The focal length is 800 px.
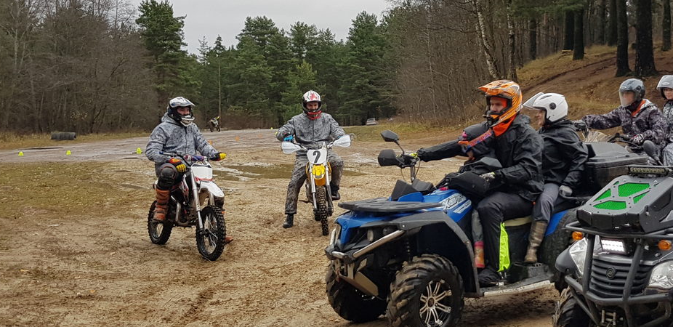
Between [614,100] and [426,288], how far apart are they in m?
24.9

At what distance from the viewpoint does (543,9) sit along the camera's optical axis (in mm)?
29704

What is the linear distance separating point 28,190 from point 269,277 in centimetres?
904

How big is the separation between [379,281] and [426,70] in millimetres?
47177

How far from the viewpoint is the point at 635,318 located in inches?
166

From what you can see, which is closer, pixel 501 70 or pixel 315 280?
pixel 315 280

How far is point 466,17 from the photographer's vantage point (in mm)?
40886

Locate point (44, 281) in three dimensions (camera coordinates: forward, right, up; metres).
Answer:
(10.49, -3.57, -1.45)

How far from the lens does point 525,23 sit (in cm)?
4934

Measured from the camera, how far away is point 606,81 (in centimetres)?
3140

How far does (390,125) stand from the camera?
50.3 metres

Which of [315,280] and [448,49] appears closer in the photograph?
[315,280]

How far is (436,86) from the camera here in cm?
4829

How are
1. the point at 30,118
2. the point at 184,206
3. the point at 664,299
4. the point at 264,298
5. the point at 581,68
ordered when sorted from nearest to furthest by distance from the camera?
1. the point at 664,299
2. the point at 264,298
3. the point at 184,206
4. the point at 581,68
5. the point at 30,118

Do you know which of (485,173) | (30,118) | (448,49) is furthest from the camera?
(30,118)

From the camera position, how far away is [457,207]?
690 cm

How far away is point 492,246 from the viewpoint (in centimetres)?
687

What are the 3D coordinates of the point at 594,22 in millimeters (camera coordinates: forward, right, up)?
(59776, 19976, 10970)

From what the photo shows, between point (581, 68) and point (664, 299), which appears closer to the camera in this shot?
point (664, 299)

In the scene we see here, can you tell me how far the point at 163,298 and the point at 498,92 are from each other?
4.90 m

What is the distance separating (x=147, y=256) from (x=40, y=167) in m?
11.9

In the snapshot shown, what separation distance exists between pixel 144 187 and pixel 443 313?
12.9 m

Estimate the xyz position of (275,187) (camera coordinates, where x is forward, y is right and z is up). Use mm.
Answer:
(18216, -1338, -535)
